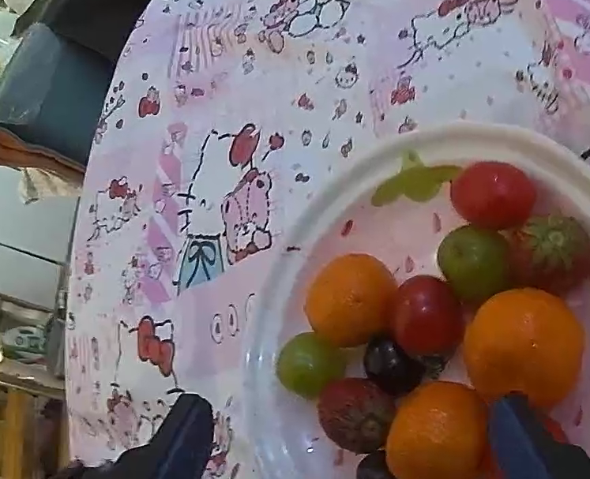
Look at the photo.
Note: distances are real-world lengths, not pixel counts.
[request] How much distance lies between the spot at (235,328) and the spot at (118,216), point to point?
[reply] around 19.7cm
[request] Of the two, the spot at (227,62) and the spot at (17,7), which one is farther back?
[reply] the spot at (17,7)
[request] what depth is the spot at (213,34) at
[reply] around 43.9cm
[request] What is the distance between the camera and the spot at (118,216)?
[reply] around 42.3cm
